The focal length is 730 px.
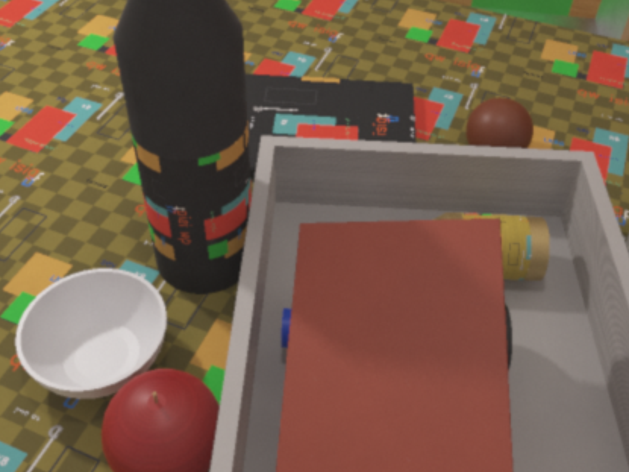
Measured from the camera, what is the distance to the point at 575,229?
2.163 ft

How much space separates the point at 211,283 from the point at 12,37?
19.30 inches

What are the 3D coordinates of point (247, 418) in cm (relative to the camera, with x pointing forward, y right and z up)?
(53.7, -4.9, -13.2)

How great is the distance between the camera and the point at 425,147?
654 mm

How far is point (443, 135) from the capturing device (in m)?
0.783

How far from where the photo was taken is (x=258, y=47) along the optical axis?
2.917ft

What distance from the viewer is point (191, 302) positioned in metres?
0.624

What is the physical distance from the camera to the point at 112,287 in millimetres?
597

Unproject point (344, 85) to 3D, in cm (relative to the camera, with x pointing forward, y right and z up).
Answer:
(81.7, 3.4, 17.0)

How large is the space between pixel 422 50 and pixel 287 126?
236mm

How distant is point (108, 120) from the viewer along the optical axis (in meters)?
0.786

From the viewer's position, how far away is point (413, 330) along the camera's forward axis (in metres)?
0.492

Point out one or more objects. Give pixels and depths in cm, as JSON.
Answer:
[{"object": "bottle", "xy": [187, 110], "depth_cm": 48.4}, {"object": "ball", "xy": [500, 125], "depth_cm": 70.6}]
